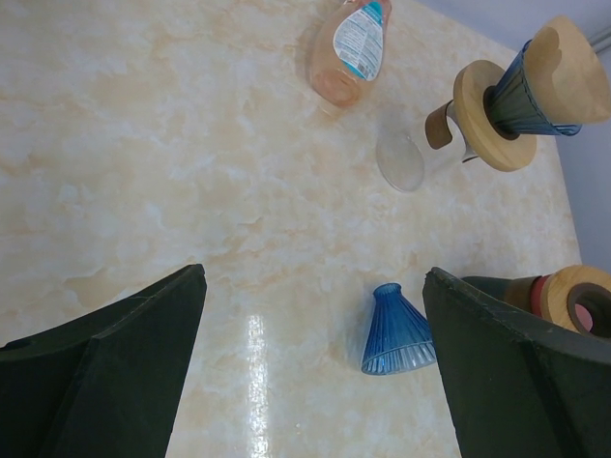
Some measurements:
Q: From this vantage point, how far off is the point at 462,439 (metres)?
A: 0.109 m
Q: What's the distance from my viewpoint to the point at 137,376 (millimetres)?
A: 96 mm
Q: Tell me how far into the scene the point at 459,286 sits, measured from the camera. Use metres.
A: 0.117 m
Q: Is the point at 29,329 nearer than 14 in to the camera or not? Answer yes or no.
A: yes
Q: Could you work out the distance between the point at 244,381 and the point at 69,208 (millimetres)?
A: 207 mm
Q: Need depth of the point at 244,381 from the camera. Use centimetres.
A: 33.9 cm
